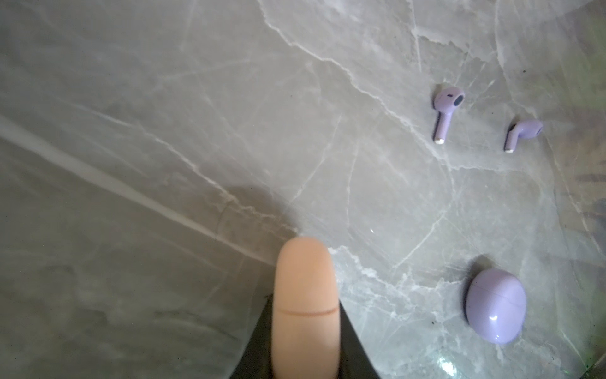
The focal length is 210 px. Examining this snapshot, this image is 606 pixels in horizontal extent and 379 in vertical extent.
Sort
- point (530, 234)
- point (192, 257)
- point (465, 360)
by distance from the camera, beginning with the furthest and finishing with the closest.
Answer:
point (530, 234) → point (465, 360) → point (192, 257)

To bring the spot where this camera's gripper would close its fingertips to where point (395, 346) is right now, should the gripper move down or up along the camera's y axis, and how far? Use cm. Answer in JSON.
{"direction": "down", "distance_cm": 4.4}

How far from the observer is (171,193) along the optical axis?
0.274ft

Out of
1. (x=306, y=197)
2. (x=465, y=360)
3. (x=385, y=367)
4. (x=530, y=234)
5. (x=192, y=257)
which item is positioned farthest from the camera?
(x=530, y=234)

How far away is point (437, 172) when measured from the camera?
0.480ft

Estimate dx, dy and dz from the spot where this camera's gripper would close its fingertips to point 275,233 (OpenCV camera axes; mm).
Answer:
(-12, -30, 5)

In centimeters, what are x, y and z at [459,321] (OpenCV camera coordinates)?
(11.9, 9.5, 16.1)

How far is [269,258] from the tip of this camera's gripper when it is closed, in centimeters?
2.5

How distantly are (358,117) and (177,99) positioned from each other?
88 millimetres

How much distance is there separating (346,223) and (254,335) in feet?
0.221

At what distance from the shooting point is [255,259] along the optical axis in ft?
0.314

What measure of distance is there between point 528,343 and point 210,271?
303 millimetres

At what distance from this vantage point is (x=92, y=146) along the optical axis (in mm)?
74

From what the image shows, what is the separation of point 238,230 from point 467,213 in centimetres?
16.7

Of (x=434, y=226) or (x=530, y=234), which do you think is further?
(x=530, y=234)

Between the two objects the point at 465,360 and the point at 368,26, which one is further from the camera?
the point at 465,360

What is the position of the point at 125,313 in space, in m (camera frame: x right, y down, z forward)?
(-0.065, 0.043, 0.078)

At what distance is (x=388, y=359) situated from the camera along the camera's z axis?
0.133 meters

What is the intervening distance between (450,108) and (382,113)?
47mm

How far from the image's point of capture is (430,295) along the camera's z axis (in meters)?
0.146

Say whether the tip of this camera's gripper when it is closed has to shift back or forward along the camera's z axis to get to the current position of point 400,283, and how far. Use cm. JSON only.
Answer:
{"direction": "forward", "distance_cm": 4.0}

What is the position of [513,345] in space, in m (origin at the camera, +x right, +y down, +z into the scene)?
(0.194, 0.136, 0.195)

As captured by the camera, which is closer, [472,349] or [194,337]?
[194,337]

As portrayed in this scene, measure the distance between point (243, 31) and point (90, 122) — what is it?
0.067 metres

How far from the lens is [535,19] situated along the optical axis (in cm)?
19.4

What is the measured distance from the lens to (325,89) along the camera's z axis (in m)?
0.110

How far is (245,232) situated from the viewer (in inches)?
3.71
